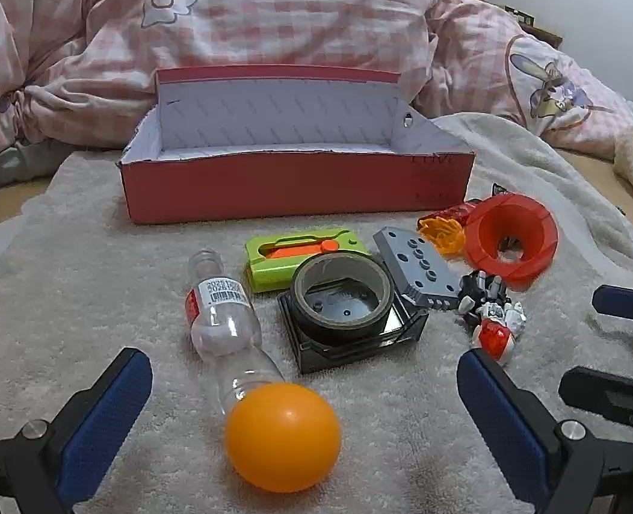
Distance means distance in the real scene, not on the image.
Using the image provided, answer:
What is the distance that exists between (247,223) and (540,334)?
20.5cm

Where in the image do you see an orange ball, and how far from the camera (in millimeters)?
(282, 435), 101 millimeters

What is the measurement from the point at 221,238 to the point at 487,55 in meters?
0.541

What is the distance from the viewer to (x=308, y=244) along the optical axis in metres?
0.220

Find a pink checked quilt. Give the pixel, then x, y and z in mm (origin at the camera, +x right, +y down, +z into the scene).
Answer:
(234, 20), at (-88, -259, 339)

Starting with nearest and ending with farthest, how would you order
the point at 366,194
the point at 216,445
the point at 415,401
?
the point at 216,445 < the point at 415,401 < the point at 366,194

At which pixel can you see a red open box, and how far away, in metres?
[295,188], 0.260 metres

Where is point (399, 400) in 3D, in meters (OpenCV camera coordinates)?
(0.037, 0.063, 0.152)

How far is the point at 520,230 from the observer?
246mm

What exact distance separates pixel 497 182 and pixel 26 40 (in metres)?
0.575

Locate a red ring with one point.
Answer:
[512, 240]

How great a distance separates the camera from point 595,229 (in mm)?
294

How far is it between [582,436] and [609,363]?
165 mm

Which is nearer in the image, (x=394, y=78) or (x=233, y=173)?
(x=233, y=173)

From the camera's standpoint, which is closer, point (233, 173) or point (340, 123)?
point (233, 173)

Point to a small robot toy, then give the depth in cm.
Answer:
(494, 315), 17.2 cm

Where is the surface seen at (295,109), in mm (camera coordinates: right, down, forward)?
(-23, -162, 385)

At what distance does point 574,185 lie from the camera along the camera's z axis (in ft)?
1.209

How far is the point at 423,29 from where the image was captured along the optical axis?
1.480 feet

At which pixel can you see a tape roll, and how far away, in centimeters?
(342, 300), 18.1 centimeters

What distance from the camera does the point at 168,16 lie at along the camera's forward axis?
0.311 m

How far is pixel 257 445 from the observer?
0.329 ft

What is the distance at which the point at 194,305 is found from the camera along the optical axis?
157mm
